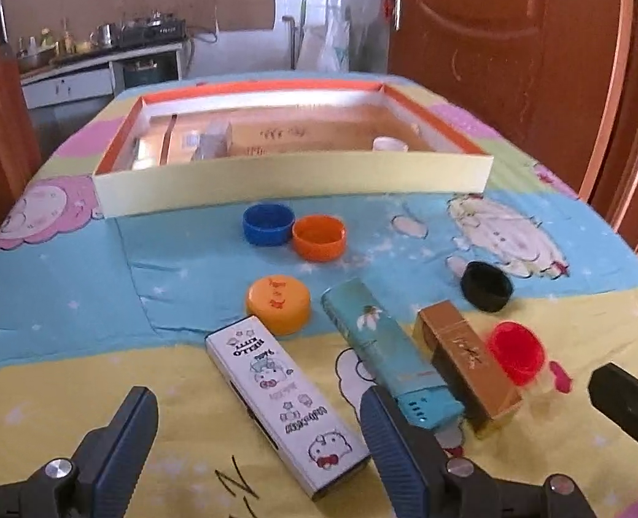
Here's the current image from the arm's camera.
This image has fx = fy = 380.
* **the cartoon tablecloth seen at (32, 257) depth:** 18.6 cm
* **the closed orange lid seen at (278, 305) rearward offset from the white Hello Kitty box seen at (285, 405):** 3.6 cm
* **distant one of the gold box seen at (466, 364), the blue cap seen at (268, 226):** The blue cap
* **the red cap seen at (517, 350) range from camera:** 15.5 cm
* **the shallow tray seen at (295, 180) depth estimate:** 24.6 cm
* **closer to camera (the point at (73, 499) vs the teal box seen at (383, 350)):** The point at (73, 499)
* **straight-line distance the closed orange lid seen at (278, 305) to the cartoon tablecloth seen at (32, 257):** 16.4 cm
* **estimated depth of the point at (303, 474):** 10.5 cm
